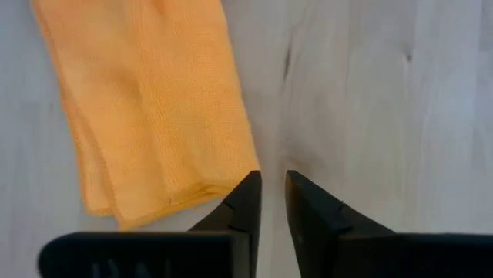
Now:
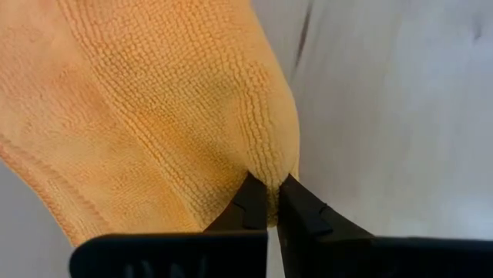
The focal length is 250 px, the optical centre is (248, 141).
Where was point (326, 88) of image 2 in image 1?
[305, 108]
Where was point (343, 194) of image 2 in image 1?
[325, 185]
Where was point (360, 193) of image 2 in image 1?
[339, 184]
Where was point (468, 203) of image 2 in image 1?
[429, 193]
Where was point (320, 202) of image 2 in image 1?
on the gripper
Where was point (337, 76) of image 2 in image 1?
[311, 100]
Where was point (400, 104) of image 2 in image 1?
[359, 117]
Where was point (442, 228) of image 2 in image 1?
[411, 214]
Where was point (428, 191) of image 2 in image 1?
[393, 183]
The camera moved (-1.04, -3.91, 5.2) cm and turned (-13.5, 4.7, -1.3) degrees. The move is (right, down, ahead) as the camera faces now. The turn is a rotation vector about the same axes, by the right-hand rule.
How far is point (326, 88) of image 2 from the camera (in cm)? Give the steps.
Match in image 1: (305, 108)
Lens distortion: small
With the camera's turn undone = (305, 108) rotated by (13.5, -4.7, 1.3) degrees = (288, 47)
Parallax in y = 47 - 88 = -41 px
Pixels from centre = 47 - 141 = -94 px
Depth = (focal length * move down - pixels from centre * move ahead) / parallax = (250 * (-3.91) - (-94) * 5.2) / (-41) = (-977.5 - (-488.8)) / (-41) = -488.7 / (-41) = 11.9 cm
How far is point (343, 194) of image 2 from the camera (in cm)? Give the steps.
Match in image 1: (325, 185)
Lens distortion: small
With the camera's turn undone = (325, 185) rotated by (13.5, -4.7, 1.3) degrees = (302, 127)
Parallax in y = 127 - 194 = -67 px
Pixels from centre = 127 - 141 = -14 px
Depth = (focal length * move down - pixels from centre * move ahead) / parallax = (250 * (-3.91) - (-14) * 5.2) / (-67) = (-977.5 - (-72.8)) / (-67) = -904.7 / (-67) = 13.5 cm
